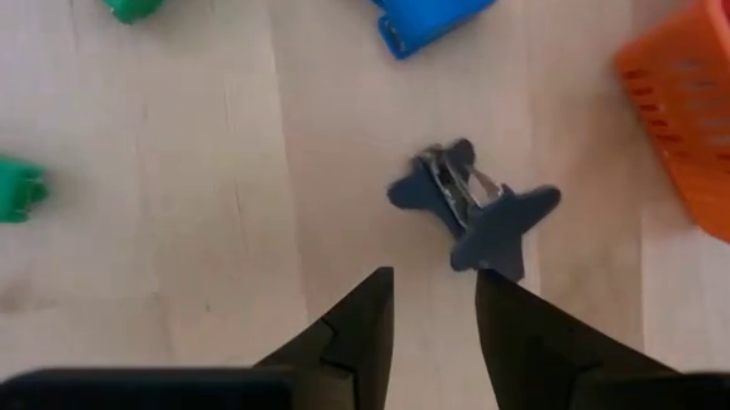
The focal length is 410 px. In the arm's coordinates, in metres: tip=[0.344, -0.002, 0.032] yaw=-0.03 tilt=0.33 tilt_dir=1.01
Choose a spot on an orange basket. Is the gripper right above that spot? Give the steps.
Orange basket: at (724, 142)
Where the gripper would land: (409, 259)
Error right in the picture ~ 0.095 m
Error up in the picture ~ 0.042 m
Picture right, in the arm's axes = (cos(yaw), sin(yaw)) = (cos(-0.03), sin(-0.03)) = (1.000, -0.030)
Picture up, in the arm's axes = (-sin(yaw), cos(yaw)) = (0.030, 1.000)
Move = error right * picture right + error up * picture up = 0.095 * (1.000, -0.030) + 0.042 * (0.030, 1.000) = (0.096, 0.039) m
New position = tip + move = (0.344, -0.002) + (0.096, 0.039) = (0.440, 0.037) m
Length of the move = sqrt(0.096**2 + 0.039**2) = 0.104 m
Lined up (within 0.02 m)? 0.104 >= 0.02, so no
